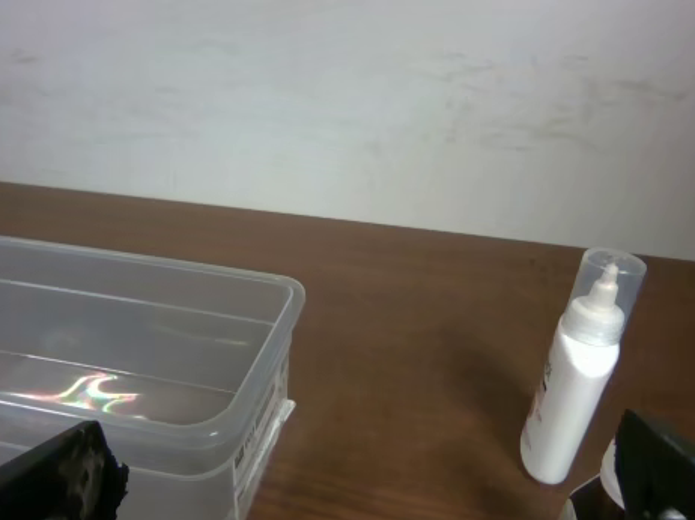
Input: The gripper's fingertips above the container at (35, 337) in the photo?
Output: No.
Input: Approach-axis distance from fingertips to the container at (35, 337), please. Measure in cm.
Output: Looking down the gripper's axis, the fingertips are behind the container at (35, 337) by 23.7cm.
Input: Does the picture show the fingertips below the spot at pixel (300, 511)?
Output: No.
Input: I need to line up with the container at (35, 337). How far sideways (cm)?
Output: Laterally, the container at (35, 337) lies away from the gripper tips by 23.4cm to the left.
